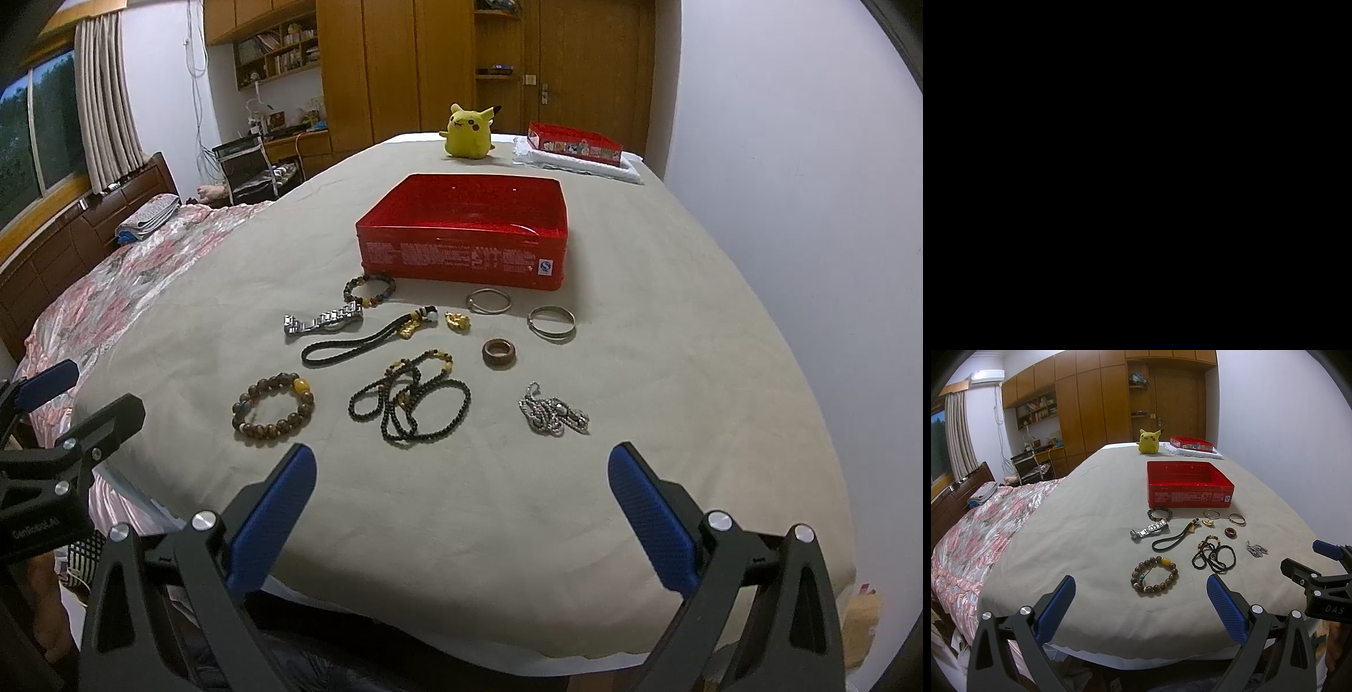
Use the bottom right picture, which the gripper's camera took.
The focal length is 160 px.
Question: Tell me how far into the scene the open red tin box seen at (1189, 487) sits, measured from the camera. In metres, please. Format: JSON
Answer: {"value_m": 0.399}

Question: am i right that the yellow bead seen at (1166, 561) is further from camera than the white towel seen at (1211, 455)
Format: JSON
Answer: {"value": false}

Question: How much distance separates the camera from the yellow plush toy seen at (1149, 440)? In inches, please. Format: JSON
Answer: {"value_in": 34.6}

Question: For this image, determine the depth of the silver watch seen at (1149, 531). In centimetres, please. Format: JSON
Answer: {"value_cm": 35.4}

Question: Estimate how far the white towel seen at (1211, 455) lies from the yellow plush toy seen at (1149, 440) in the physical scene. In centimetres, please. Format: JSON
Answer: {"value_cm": 40.1}

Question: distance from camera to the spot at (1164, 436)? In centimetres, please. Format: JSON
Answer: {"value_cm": 265.9}

